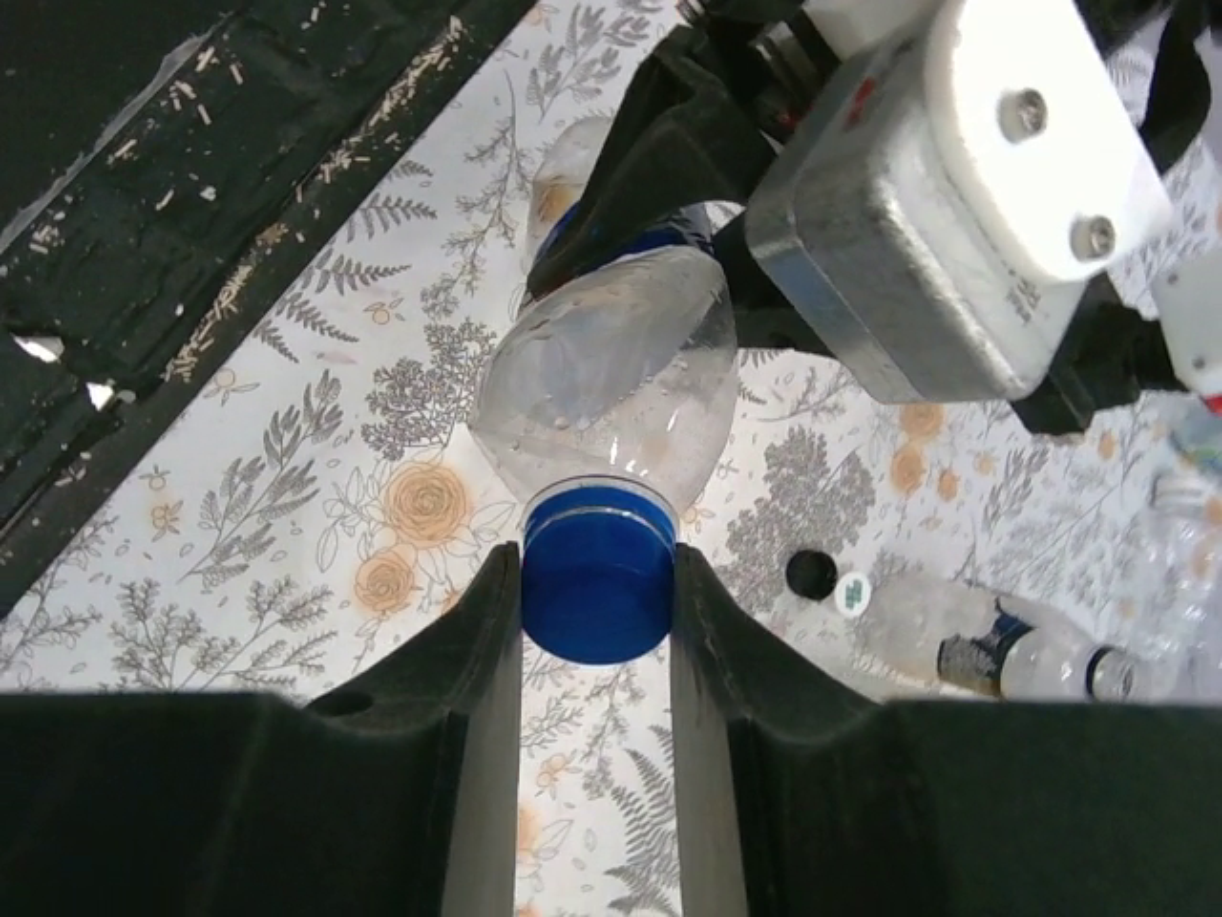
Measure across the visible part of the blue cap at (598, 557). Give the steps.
Real size ~ 3.4 cm
Opposite edges: (594, 664), (601, 484)
Size in pixels = sqrt((601 - 594)**2 + (664 - 484)**2) = 180 px
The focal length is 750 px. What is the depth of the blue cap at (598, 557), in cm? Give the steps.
Distance from the camera = focal length * real size / size in pixels = 750 * 3.4 / 180 = 14.2 cm
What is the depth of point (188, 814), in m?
0.033
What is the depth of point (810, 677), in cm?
8.3
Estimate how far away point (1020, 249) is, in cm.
9.0
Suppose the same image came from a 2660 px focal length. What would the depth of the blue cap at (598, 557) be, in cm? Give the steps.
Distance from the camera = focal length * real size / size in pixels = 2660 * 3.4 / 180 = 50.2 cm
